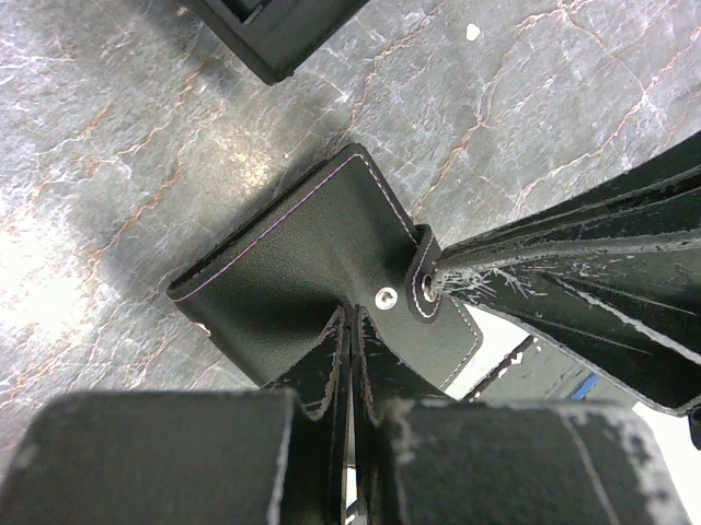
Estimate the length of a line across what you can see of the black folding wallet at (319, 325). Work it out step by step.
Actual size ≈ 8.2 cm
Opposite edges: (253, 379), (432, 235)
Size in pixels = √((432 - 253)² + (379 - 235)²) = 230 px
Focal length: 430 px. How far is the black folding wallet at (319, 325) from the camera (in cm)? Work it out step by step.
Depth = focal length · actual size / size in pixels = 430 · 8.2 / 230 = 15.3 cm
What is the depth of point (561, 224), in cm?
11.7
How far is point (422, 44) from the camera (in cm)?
16.5
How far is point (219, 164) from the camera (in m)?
0.138
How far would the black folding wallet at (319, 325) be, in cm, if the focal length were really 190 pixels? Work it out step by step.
Depth = focal length · actual size / size in pixels = 190 · 8.2 / 230 = 6.8 cm
